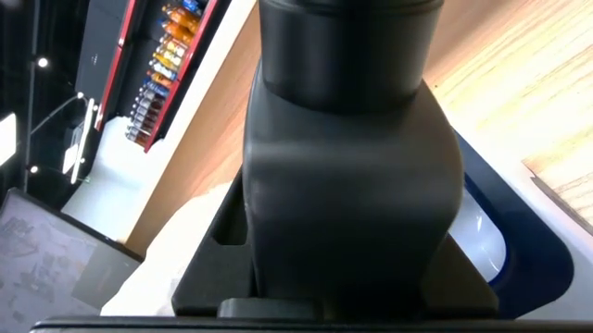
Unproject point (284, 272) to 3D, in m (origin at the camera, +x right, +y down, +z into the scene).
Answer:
(-0.002, 0.022, 0.064)

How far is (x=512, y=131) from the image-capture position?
18.3 cm

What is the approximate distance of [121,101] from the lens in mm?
2188

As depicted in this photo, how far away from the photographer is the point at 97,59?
2.018m

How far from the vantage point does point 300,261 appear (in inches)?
2.42

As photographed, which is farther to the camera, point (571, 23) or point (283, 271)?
point (571, 23)

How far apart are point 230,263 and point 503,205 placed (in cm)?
9.1

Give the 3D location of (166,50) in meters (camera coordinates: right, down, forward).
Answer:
(-0.814, -0.735, 1.908)

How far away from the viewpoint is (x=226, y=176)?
58.4 centimetres

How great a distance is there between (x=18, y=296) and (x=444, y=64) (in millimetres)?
882

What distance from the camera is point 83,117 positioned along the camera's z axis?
3932 mm

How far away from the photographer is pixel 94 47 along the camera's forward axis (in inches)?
77.20

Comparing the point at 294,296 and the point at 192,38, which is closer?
the point at 294,296

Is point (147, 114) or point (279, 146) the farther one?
point (147, 114)

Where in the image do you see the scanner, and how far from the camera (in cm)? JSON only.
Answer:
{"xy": [519, 250], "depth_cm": 9.4}

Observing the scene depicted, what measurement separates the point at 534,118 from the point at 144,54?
2207 millimetres

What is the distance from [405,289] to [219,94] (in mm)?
318

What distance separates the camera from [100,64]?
2.036 m
